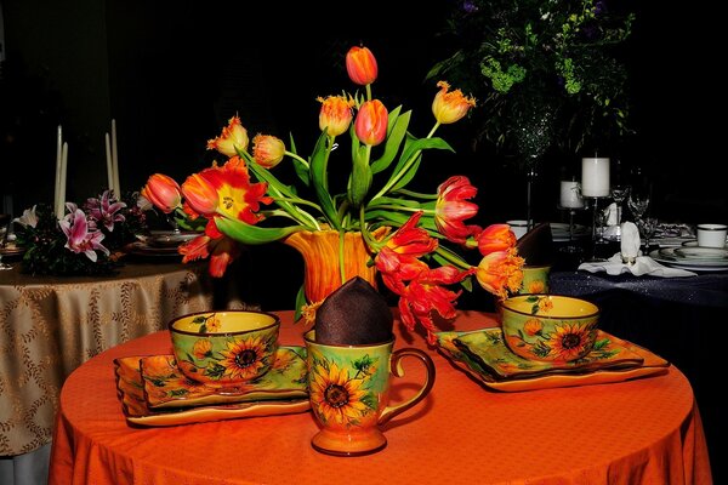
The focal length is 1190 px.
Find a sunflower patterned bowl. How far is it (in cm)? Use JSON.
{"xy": [225, 346], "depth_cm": 153.1}
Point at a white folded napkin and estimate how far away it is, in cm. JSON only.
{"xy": [635, 268], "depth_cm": 257.3}
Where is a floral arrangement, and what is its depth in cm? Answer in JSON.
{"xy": [353, 210], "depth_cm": 185.4}
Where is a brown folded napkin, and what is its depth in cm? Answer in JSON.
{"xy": [354, 315], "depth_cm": 145.2}
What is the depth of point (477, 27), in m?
2.960
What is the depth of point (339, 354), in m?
1.376
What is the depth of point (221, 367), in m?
1.538
